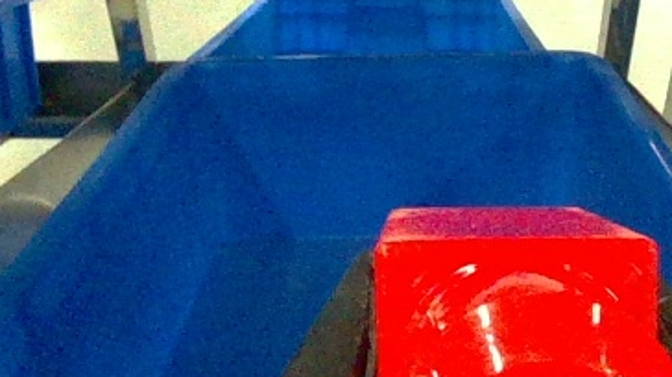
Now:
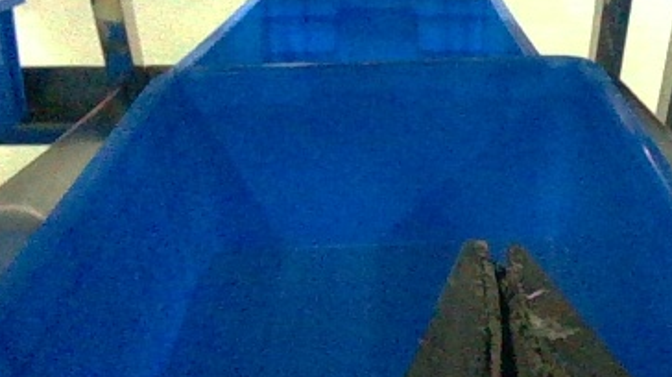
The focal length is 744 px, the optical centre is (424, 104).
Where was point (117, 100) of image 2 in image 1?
[129, 94]
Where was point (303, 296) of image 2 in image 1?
[312, 285]
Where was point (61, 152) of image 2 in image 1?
[73, 144]
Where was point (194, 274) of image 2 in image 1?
[205, 261]
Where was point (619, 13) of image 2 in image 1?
[627, 15]
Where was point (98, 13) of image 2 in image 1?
[112, 10]
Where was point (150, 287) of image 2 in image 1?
[163, 271]
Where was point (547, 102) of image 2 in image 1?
[555, 97]
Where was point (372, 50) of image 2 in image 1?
[381, 48]
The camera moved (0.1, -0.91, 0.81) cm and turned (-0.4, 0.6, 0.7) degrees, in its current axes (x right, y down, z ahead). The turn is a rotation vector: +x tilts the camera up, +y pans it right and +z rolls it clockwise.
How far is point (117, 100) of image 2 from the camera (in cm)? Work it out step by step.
Match in image 1: (129, 94)
Lens distortion: small
With the camera's turn undone = (129, 94) rotated by (0.4, -0.6, -0.7) degrees = (120, 92)
Disparity in y = 92 − 100 = -8 px, too small to triangulate
Depth by eye ≈ 96.0 cm
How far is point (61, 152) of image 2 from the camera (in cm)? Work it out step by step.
Match in image 1: (73, 144)
Lens distortion: small
With the camera's turn undone = (73, 144) rotated by (0.4, -0.6, -0.7) degrees = (64, 143)
Disparity in y = 143 − 152 = -9 px, too small to triangulate
Depth by eye ≈ 78.9 cm
